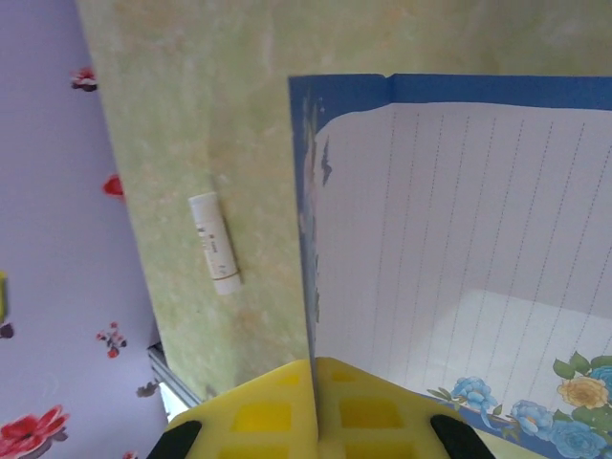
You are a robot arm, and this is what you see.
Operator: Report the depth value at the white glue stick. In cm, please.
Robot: 35 cm
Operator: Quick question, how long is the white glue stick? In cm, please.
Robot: 10 cm
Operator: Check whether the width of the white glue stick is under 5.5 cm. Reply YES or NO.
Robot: YES
